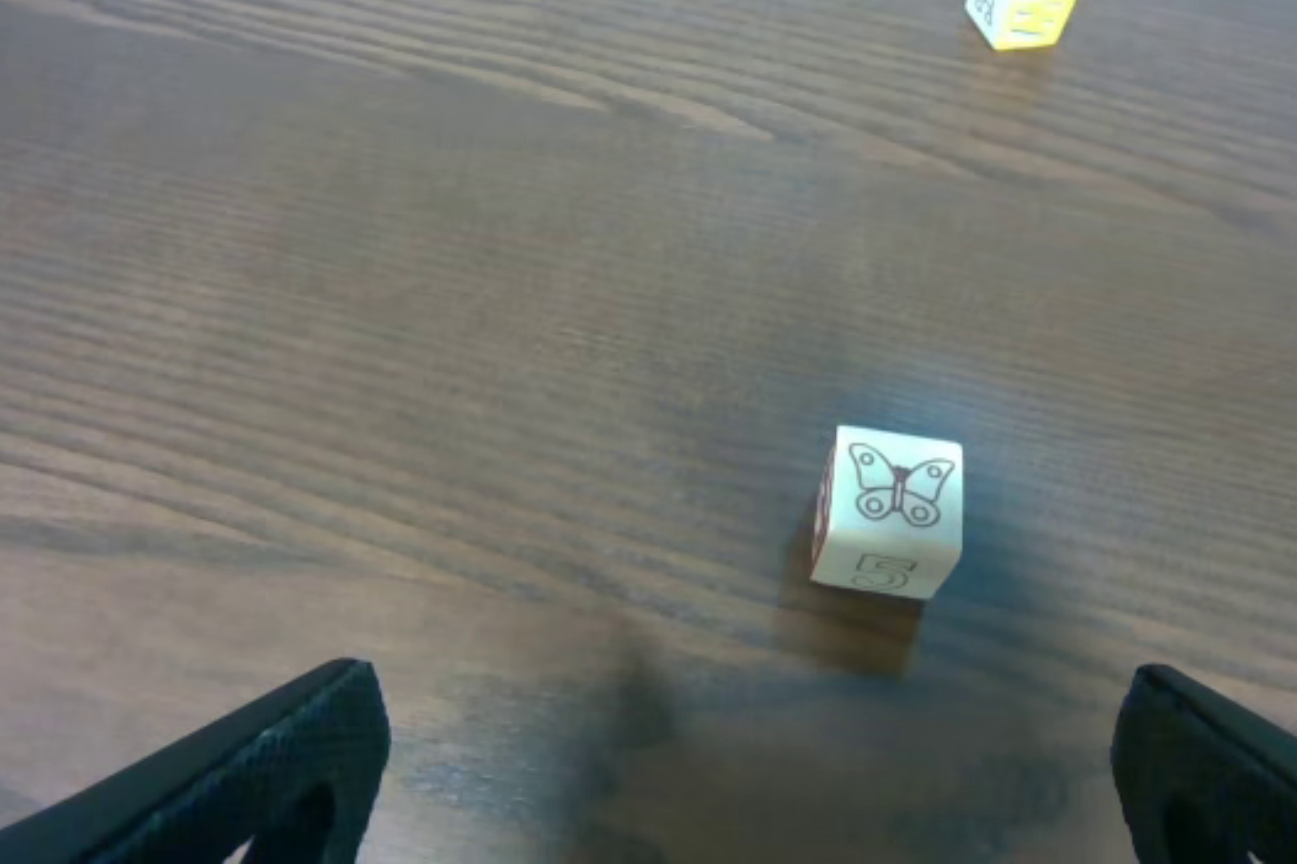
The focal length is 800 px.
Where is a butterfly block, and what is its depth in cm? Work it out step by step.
Position in the image: (889, 503)
Edges: (878, 592), (903, 437)
Size in pixels = √((903 − 878)² + (592 − 437)²) = 157 px
Physical size ≈ 3.8 cm
Distance from the camera = focal length × physical size / size in pixels = 800 × 3.8 / 157 = 19.4 cm
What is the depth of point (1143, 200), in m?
0.28
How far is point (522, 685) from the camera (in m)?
0.18
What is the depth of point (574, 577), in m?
0.20
